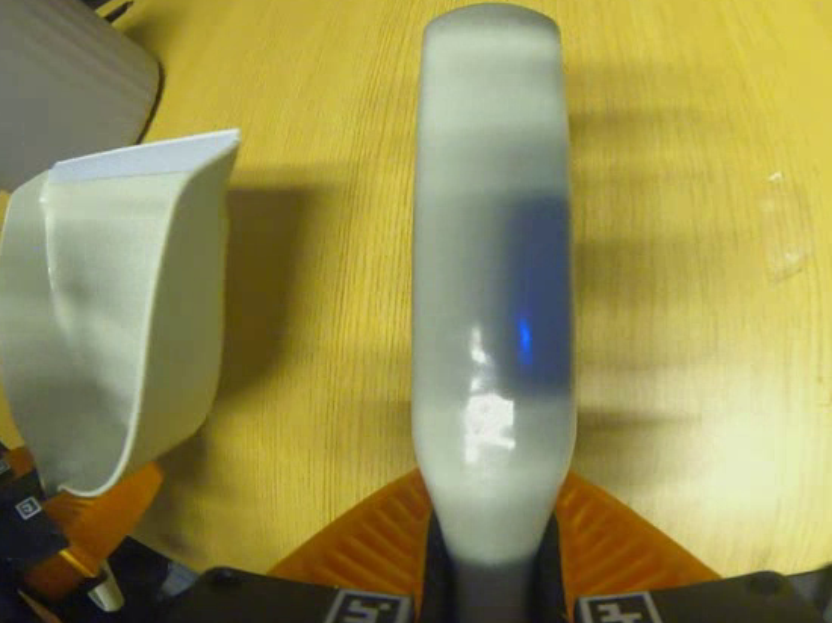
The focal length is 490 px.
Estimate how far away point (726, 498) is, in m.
0.181
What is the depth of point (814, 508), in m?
0.169
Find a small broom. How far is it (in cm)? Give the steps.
Location: (492, 286)
Opposite edges: (412, 399), (574, 399)
Size in pixels = 574 − 412 = 162 px
Real size ≈ 3.3 cm
Distance = focal length × real size / size in pixels = 490 × 3.3 / 162 = 10.0 cm
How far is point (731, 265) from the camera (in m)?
0.204
